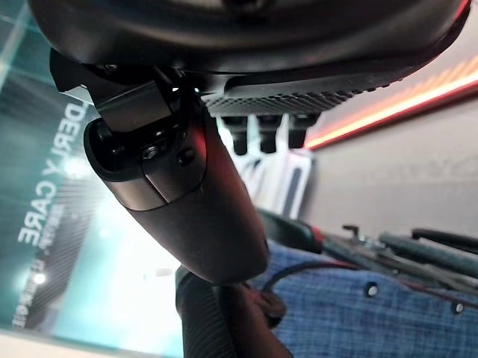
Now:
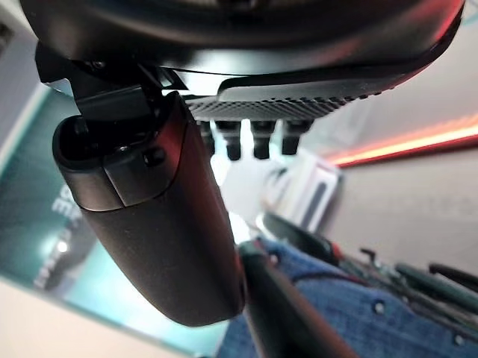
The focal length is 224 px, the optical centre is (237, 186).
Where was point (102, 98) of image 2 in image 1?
on the gripper
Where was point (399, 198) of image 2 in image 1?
[371, 171]
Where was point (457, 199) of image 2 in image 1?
[425, 164]
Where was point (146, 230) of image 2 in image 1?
on the gripper
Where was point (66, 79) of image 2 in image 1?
on the gripper
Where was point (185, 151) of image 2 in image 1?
on the gripper
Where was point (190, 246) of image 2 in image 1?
on the gripper
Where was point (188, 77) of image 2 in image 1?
moved
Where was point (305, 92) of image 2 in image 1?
on the gripper
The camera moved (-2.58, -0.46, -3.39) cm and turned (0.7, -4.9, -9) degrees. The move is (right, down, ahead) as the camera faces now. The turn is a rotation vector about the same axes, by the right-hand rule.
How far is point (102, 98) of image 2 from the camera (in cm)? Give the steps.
Same point in image 1: it moves with the camera, so can't triangulate
Depth by eye ≈ 5.1 cm
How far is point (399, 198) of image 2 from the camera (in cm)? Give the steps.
Same point in image 1: (371, 171)
Lens distortion: small
With the camera's turn undone = (371, 171) rotated by (-0.7, 4.9, 9) degrees = (399, 197)
Disparity in y = 197 - 198 = -1 px, too small to triangulate
Depth by eye ≈ 97.6 cm
